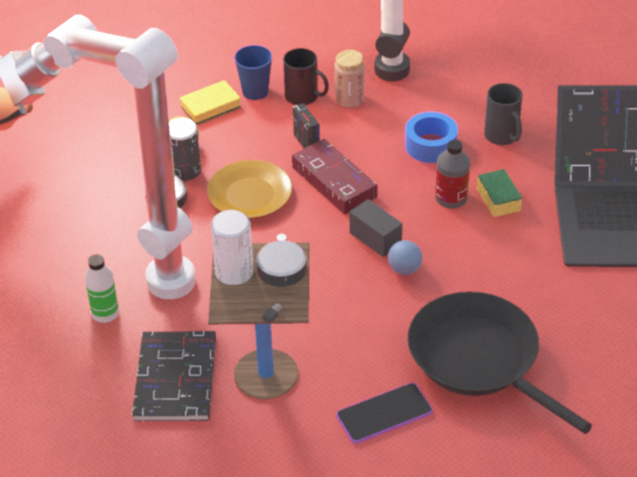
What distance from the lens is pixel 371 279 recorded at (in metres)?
2.88

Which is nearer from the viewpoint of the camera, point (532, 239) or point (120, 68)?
point (120, 68)

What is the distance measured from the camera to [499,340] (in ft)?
9.06

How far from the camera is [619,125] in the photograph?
3.02 meters

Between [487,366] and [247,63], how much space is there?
0.95 m

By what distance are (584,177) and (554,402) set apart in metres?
0.63

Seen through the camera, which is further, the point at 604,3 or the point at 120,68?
the point at 604,3

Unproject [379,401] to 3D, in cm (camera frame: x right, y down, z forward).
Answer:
(10.9, 29.3, 265.9)

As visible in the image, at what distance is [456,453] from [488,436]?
6.8 centimetres

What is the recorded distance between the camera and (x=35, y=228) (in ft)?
9.85

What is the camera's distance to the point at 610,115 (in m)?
3.01

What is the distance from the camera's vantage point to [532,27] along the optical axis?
3.45 meters

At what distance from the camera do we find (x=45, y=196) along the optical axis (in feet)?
10.07

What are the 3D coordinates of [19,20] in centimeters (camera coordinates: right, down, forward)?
(-70.4, -51.4, 350.0)

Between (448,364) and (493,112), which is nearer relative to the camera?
(448,364)

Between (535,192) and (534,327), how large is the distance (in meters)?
0.42

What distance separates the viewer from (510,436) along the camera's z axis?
2.61 metres
